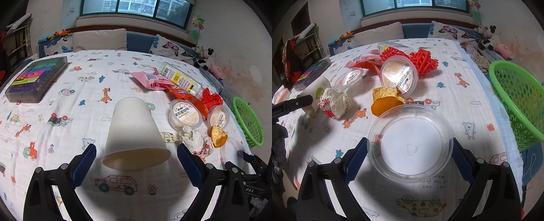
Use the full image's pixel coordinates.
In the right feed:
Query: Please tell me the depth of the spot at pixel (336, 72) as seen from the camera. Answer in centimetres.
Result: Around 30.2 centimetres.
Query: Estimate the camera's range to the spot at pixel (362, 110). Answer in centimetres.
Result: About 16.2 centimetres.
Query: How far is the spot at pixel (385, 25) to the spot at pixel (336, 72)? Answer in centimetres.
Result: Around 132.3 centimetres, point to point.
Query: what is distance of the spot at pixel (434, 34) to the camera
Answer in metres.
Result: It's roughly 0.876 metres from the lens.
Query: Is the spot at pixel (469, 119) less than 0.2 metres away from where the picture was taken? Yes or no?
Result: yes
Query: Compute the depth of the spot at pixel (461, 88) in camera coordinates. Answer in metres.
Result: I'd estimate 0.175 metres.
